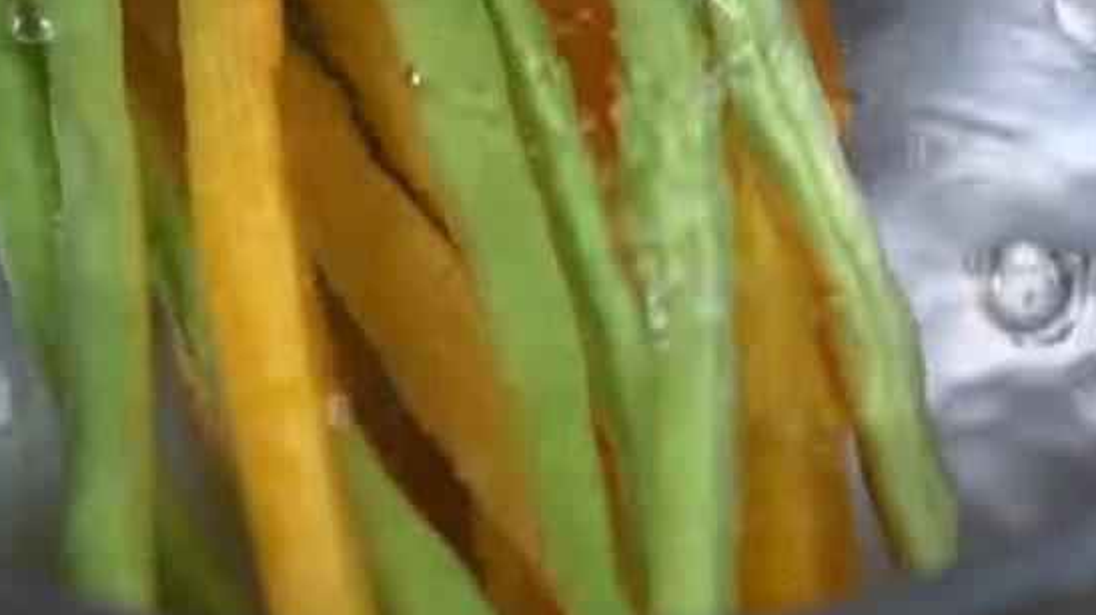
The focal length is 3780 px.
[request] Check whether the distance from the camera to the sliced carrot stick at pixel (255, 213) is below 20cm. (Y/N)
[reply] N
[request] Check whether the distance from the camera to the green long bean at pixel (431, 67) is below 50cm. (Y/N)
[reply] Y
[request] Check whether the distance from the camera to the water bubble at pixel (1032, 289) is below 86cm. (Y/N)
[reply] Y
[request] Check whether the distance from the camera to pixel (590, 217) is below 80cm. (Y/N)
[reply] Y
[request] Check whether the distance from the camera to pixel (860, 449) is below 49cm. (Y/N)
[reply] Y
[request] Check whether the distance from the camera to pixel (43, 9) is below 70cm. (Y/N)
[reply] Y
